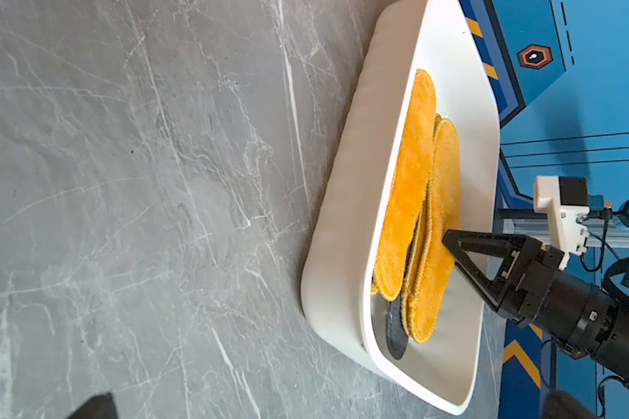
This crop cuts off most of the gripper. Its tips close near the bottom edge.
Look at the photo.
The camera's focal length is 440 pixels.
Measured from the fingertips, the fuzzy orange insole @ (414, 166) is 13 inches away.
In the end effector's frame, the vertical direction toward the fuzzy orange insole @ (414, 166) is down.
